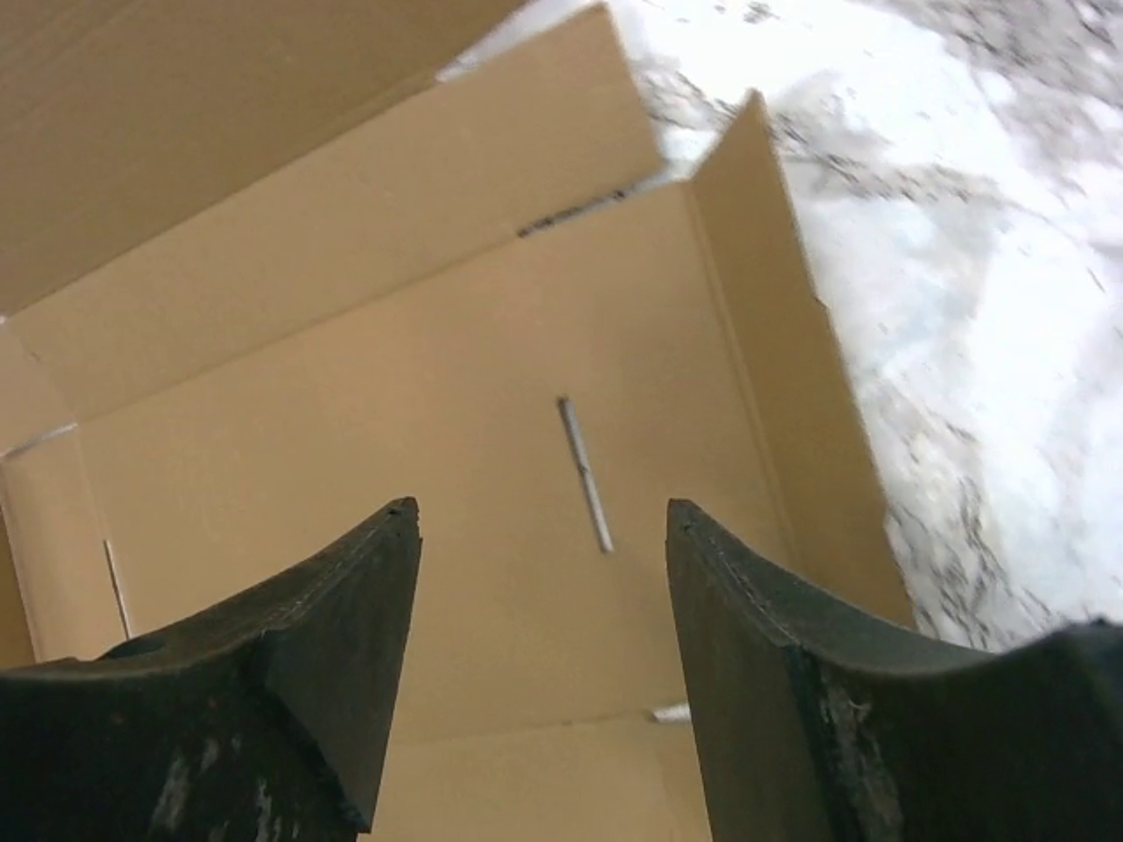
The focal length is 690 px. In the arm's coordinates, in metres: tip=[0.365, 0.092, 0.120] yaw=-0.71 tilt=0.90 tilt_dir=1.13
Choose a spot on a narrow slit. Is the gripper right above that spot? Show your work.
Narrow slit: at (567, 411)
Spot straight below the gripper: (646, 476)
Gap right in the picture ≈ -0.029 m
Gap up in the picture ≈ 0.023 m
Picture right, in the arm's axes = (cos(yaw), sin(yaw)) = (cos(-0.71), sin(-0.71)) = (0.758, -0.652)
Picture up, in the arm's axes = (-sin(yaw), cos(yaw)) = (0.652, 0.758)
Move = gap right × picture right + gap up × picture up = -0.029 × (0.758, -0.652) + 0.023 × (0.652, 0.758) = (-0.007, 0.036) m
New position = tip + move = (0.365, 0.092) + (-0.007, 0.036) = (0.358, 0.128) m
Length of the move = √((-0.007)² + 0.036²) = 0.037 m
Lined up (within 0.02 m)? 0.037 ≥ 0.02, so no
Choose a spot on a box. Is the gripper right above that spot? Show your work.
Box: at (286, 323)
Spot straight below the gripper: (646, 476)
Gap right in the picture ≈ -0.160 m
Gap up in the picture ≈ 0.065 m
Picture right, in the arm's axes = (cos(yaw), sin(yaw)) = (cos(-0.71), sin(-0.71)) = (0.758, -0.652)
Picture up, in the arm's axes = (-sin(yaw), cos(yaw)) = (0.652, 0.758)
Move = gap right × picture right + gap up × picture up = -0.160 × (0.758, -0.652) + 0.065 × (0.652, 0.758) = (-0.079, 0.154) m
New position = tip + move = (0.365, 0.092) + (-0.079, 0.154) = (0.286, 0.246) m
Length of the move = √((-0.079)² + 0.154²) = 0.173 m
Lined up (within 0.02 m)? 0.173 ≥ 0.02, so no
